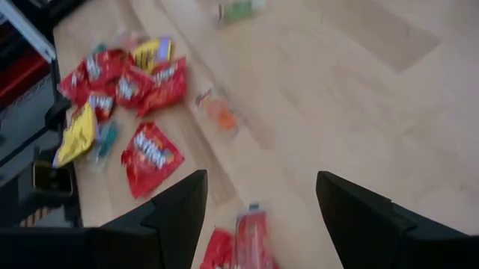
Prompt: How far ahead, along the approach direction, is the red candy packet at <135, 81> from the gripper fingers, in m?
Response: Around 0.223 m.

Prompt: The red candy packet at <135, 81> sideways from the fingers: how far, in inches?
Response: Left: 5.8 in.

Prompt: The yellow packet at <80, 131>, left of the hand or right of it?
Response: Left.

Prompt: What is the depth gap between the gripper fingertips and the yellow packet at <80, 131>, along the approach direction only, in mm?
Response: Around 202 mm.

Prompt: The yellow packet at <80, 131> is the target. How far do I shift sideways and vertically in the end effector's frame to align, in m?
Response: Left: 0.221 m, then down: 0.050 m.

